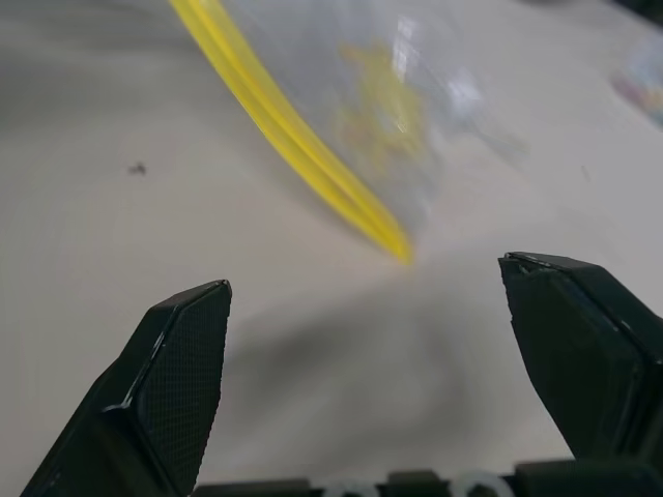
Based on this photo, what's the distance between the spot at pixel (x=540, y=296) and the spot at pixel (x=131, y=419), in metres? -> About 0.075 metres.
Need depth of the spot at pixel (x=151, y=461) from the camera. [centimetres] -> About 6.2 centimetres.
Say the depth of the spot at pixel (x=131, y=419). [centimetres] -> About 5.9 centimetres.
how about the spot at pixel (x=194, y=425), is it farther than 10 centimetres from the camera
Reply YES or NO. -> NO.
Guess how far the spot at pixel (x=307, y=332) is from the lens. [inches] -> About 6.1 inches.
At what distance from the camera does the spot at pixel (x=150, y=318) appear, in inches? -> About 2.9 inches.
